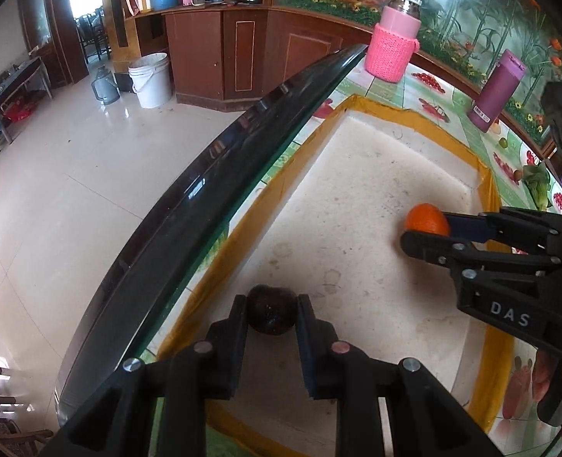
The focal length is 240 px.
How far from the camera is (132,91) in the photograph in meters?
1.521

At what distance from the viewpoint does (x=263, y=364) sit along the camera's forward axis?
11.4cm

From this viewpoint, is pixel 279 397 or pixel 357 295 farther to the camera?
pixel 357 295

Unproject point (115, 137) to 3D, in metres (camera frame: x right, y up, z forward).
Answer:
(-1.101, 0.636, 1.232)

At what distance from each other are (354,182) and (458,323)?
0.147 m

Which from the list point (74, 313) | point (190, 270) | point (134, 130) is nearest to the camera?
point (190, 270)

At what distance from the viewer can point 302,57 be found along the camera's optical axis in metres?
1.062

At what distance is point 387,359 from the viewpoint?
0.122 meters

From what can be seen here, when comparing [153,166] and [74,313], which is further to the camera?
[153,166]

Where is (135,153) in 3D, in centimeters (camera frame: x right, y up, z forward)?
(-85.0, 45.6, 116.3)

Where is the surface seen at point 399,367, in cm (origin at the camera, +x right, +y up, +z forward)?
(4.2, -4.7, 6.4)

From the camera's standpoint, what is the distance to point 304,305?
10.6 cm

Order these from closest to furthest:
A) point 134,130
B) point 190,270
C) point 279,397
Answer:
point 279,397 → point 190,270 → point 134,130

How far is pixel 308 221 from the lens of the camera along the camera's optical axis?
0.166 m

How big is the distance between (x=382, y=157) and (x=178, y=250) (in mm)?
202

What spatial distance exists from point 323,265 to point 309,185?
65 mm

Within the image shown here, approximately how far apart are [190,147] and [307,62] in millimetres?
821

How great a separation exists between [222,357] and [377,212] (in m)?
0.156

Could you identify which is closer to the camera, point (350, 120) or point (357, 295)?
point (357, 295)

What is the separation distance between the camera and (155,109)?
4.604 feet

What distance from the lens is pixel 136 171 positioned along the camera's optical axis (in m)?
1.096

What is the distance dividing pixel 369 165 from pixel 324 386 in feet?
0.633

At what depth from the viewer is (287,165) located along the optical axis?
0.138 meters
